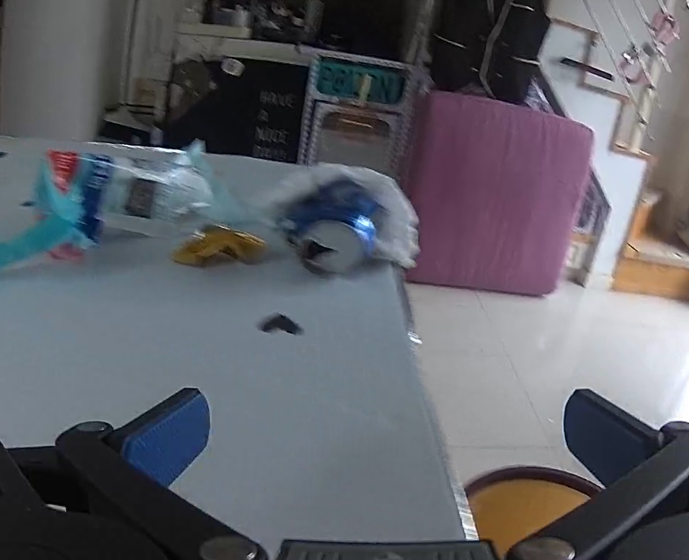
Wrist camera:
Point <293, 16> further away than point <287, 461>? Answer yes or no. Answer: Yes
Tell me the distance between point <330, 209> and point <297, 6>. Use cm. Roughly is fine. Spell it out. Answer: One hundred ninety-five centimetres
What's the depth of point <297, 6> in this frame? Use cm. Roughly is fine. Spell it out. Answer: Two hundred two centimetres
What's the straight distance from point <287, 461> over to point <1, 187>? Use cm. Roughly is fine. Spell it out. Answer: Forty-eight centimetres
